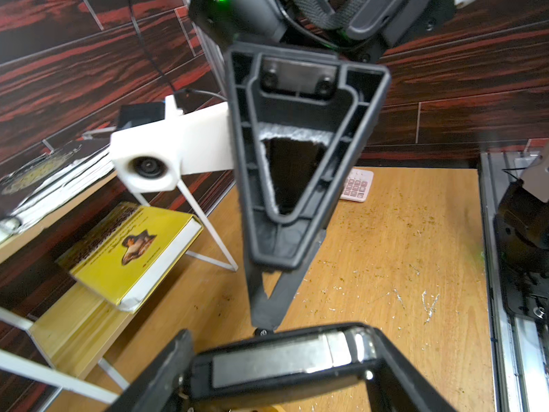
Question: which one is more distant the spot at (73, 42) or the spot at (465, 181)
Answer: spot at (465, 181)

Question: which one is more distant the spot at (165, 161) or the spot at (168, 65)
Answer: spot at (168, 65)

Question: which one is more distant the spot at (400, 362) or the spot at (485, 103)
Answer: spot at (485, 103)

